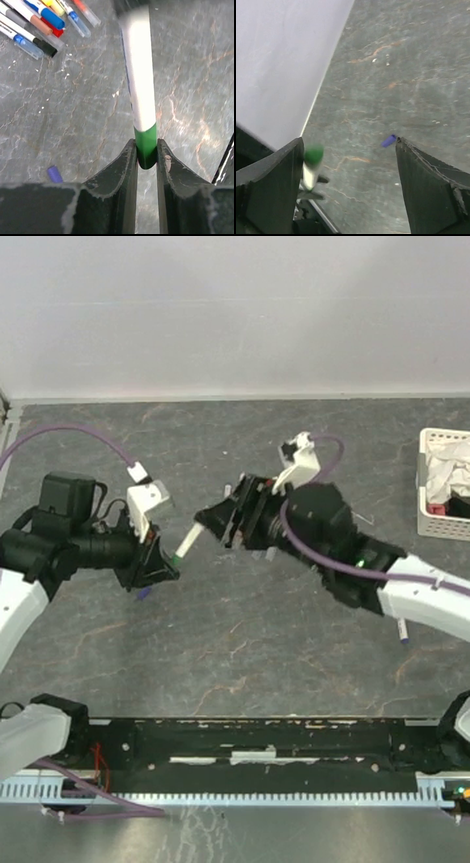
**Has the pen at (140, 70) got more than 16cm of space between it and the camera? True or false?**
False

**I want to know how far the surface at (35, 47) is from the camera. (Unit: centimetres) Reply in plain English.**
About 33.1cm.

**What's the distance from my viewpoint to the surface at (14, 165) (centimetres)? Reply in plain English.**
Roughly 31.9cm from the viewpoint.

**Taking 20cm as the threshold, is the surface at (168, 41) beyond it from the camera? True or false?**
True

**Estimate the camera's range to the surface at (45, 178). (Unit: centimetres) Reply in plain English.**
Maybe 32.1cm.

